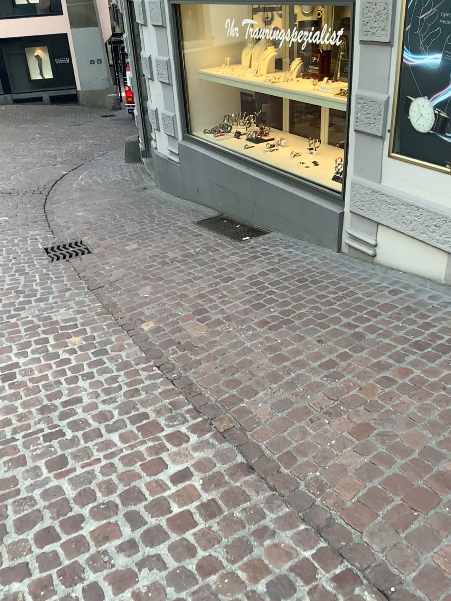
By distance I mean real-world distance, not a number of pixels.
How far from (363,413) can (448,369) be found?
0.50 meters

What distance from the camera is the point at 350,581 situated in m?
1.73

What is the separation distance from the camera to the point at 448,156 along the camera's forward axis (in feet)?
10.2

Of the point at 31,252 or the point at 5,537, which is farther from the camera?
the point at 31,252

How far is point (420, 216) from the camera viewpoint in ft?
11.2

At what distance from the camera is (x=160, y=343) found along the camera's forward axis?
3.27 meters

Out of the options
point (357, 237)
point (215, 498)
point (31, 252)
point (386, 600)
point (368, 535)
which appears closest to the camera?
point (386, 600)

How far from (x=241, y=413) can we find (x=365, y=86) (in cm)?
223

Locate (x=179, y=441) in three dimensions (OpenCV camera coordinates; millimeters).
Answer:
(-203, 619, 2424)

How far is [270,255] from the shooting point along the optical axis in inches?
171

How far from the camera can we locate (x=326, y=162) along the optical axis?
4797 millimetres

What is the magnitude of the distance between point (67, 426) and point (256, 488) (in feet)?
3.17

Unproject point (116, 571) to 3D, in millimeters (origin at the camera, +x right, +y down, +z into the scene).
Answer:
(-354, 885, 1807)

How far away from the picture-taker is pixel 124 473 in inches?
88.4

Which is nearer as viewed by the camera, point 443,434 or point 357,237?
point 443,434

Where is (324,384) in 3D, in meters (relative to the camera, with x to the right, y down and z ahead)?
(0.48, 0.41, 2.67)

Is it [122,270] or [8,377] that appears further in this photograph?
[122,270]

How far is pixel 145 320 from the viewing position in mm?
3577

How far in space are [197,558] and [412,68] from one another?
9.25 feet

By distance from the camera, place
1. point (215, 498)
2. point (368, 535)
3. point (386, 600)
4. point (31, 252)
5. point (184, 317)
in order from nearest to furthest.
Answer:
point (386, 600) → point (368, 535) → point (215, 498) → point (184, 317) → point (31, 252)

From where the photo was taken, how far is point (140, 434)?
2486 millimetres

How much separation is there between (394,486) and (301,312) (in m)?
1.48

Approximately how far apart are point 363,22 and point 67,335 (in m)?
2.62
